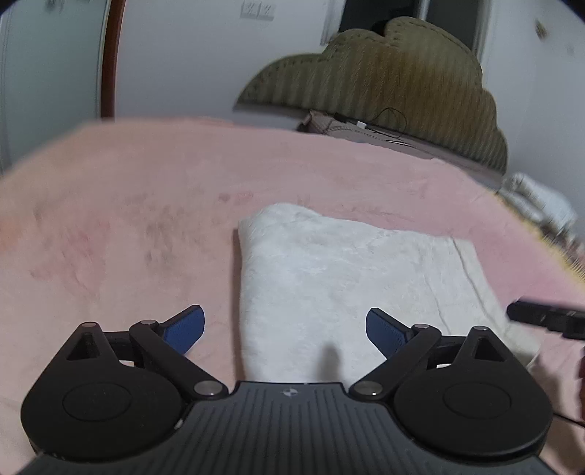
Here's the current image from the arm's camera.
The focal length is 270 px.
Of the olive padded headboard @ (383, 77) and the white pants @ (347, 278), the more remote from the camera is the olive padded headboard.
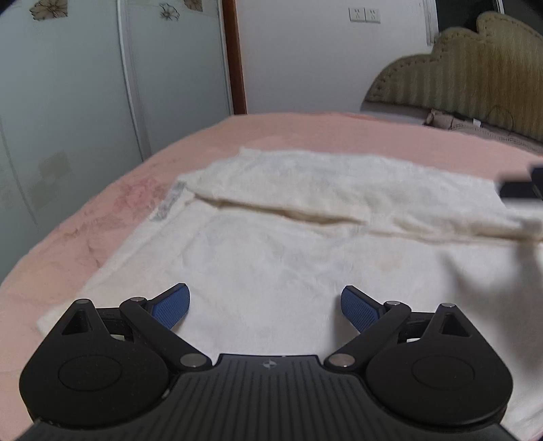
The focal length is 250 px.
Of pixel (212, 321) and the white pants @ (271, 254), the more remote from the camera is the white pants @ (271, 254).
